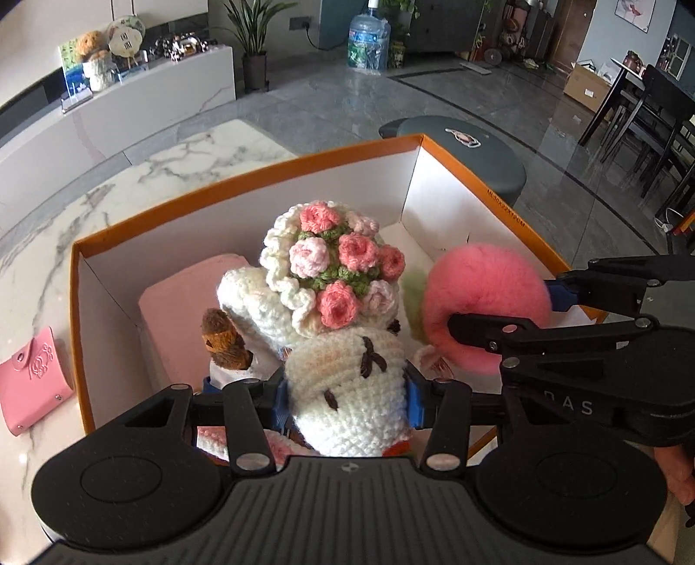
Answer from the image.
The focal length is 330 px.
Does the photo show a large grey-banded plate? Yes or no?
no
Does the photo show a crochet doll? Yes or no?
yes
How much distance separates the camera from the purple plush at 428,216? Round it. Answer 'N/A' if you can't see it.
N/A
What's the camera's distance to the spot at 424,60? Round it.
The spot at 424,60 sits about 2.1 metres away.
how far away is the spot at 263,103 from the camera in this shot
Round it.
It's roughly 1.3 metres from the lens.
